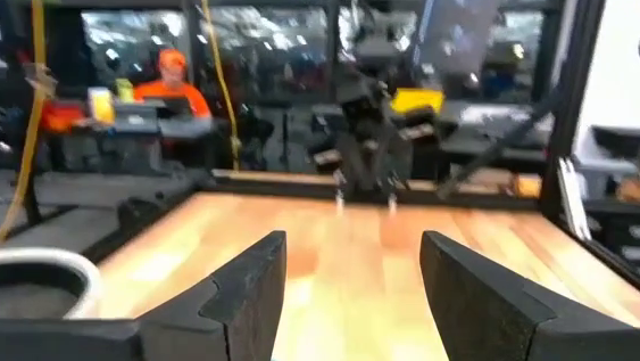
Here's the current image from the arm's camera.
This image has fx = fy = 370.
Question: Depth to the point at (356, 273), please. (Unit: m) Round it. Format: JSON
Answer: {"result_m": 0.50}

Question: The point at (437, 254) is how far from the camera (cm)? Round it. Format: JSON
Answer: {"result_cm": 9}

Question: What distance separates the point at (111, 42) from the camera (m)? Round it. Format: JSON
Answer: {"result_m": 3.34}

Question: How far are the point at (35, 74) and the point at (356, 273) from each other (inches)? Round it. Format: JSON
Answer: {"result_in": 90}

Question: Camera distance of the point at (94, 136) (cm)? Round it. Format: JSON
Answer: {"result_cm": 202}

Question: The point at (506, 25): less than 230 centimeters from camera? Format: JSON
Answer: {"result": false}

